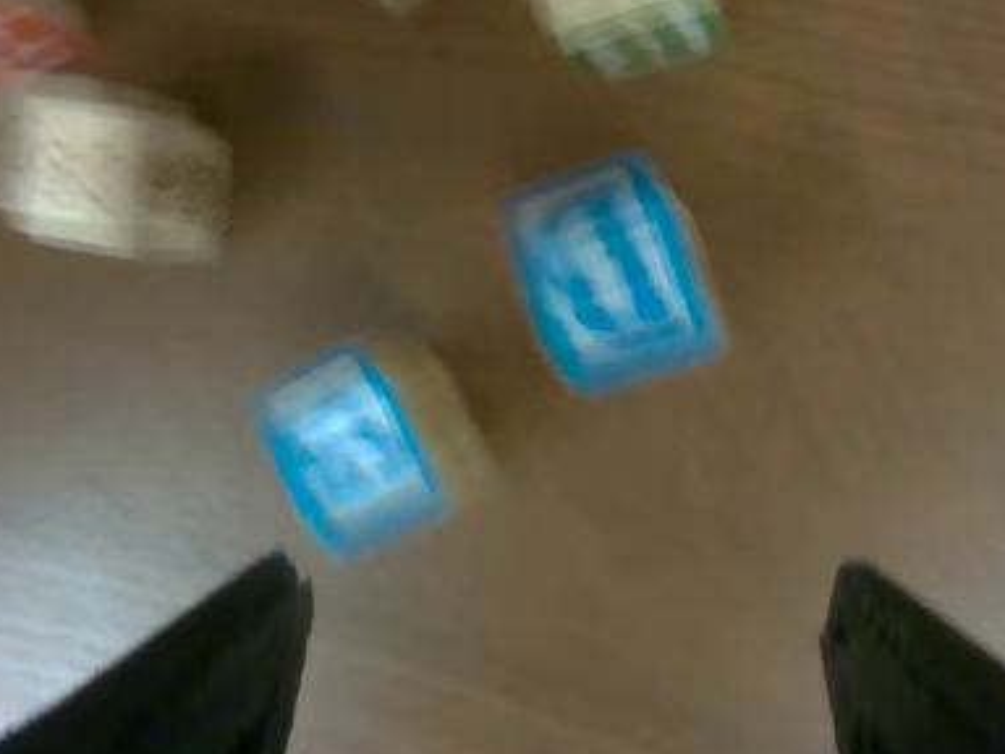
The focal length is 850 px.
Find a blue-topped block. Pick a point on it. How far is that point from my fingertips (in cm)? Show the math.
Where the fingertips would meet: at (558, 602), depth ~ 9.5 cm
Blue-topped block: at (600, 236), depth ~ 15.3 cm
Ahead = object depth - fingertip depth = 15.3 - 9.5 = 5.8 cm
Right of the fingertips ~ 0.7 cm
Down from the fingertips ~ -4.4 cm
Straight-line distance = sqrt(ahead**2 + right**2 + down**2) = sqrt(5.8**2 + 0.7**2 + (-4.4)**2) = 7.3 cm
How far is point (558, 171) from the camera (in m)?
0.189
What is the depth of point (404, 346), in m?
0.192
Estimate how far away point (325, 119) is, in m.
0.202
